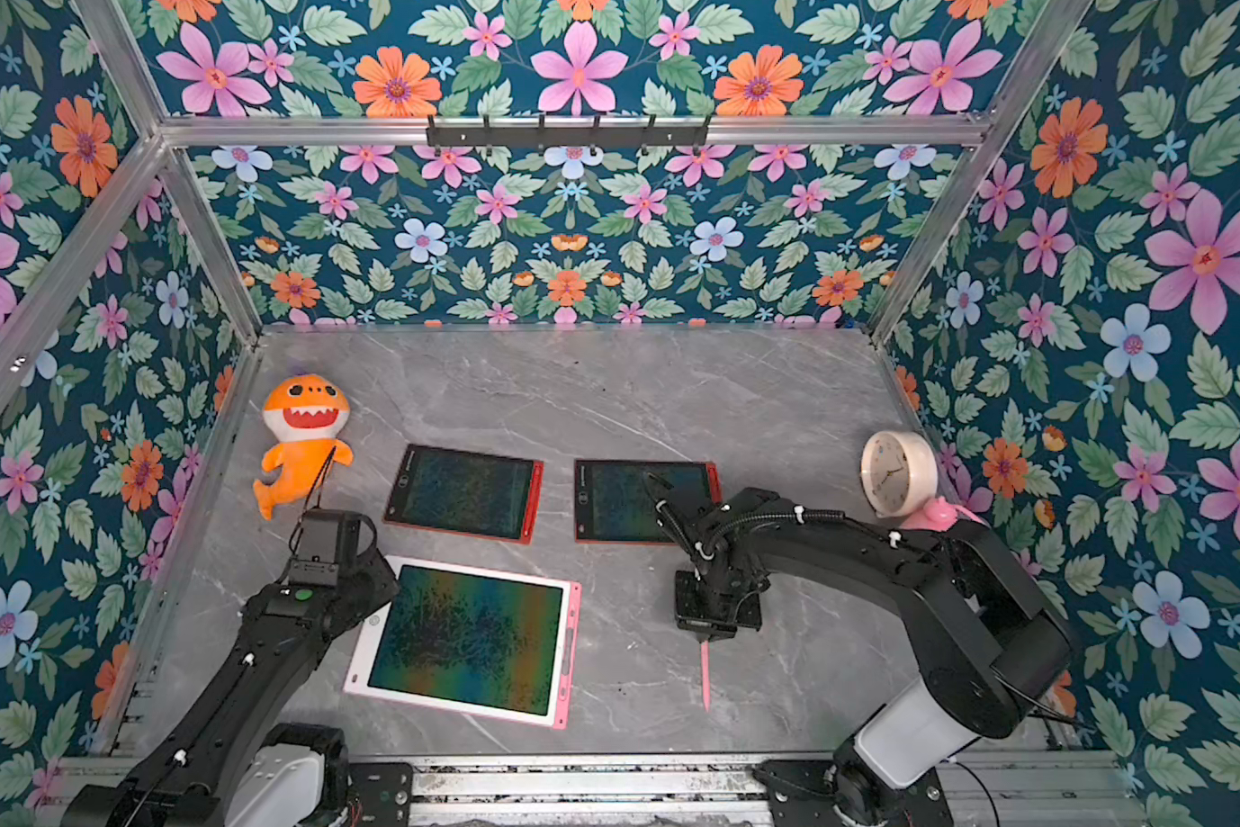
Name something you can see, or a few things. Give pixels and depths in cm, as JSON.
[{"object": "aluminium front rail", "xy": [453, 796], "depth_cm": 76.7}]
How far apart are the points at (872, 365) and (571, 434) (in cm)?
56.0
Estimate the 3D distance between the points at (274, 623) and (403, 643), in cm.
31.3
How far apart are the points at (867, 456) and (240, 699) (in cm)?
90.1
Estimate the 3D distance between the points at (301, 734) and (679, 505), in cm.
46.7
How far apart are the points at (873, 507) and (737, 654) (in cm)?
32.1
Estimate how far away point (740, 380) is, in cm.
115.9
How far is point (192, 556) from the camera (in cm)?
96.5
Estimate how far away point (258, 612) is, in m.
0.599
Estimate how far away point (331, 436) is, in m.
1.022
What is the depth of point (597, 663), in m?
0.853
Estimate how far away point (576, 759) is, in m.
0.794
